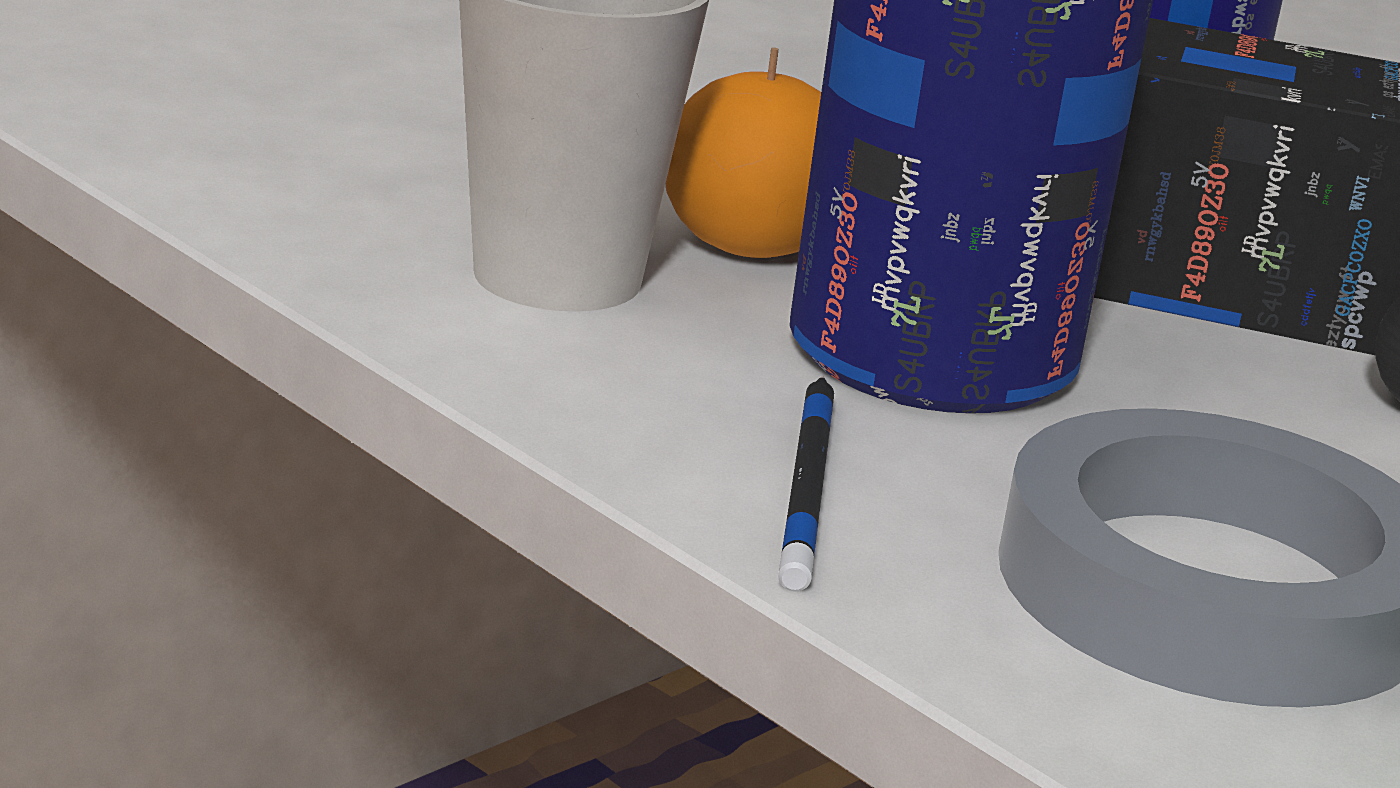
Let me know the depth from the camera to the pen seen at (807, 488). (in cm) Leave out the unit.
58.5
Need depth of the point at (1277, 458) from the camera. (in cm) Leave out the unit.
59.8
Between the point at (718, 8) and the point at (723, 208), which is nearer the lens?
point at (723, 208)
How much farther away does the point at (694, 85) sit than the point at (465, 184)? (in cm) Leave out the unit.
12.8
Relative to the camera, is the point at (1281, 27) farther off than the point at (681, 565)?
yes
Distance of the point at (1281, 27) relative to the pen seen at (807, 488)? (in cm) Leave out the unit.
59.8
